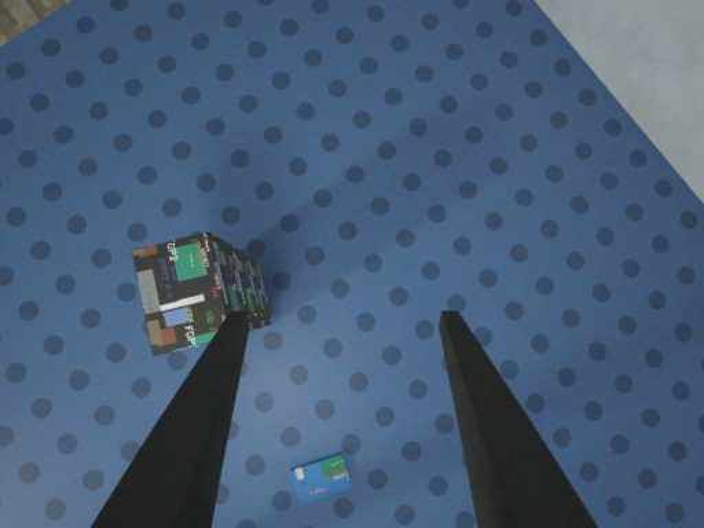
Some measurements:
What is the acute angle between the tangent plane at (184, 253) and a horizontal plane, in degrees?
0
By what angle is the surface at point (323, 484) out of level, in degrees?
0
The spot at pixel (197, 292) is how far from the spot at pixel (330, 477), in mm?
350
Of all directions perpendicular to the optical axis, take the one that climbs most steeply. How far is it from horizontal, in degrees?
6
